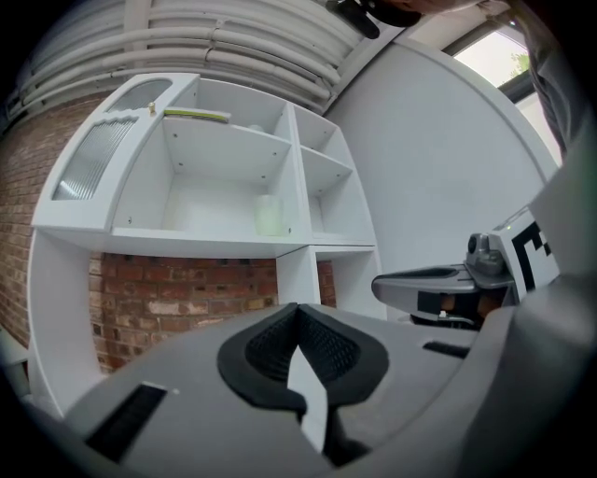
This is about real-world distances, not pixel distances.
How far is point (x=221, y=285) away from point (x=328, y=161)? A rough figure will do.
=> I'd say 60 cm.
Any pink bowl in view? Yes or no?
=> No.
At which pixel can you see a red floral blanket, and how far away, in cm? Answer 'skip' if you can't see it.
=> skip
Give the pixel coordinates of a brick wall. Answer 'skip' if you can't see it.
=> (x=177, y=300)
